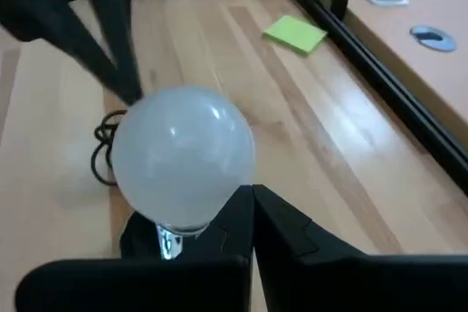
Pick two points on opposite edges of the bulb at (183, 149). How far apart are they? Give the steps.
True size ≈ 6.2 cm
Edges: (130, 204), (230, 103)
Size in the image = √((230 - 130)² + (204 - 103)²) = 142 px
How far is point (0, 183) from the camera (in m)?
0.244
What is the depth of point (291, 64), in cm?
40.1
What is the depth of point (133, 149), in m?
0.121
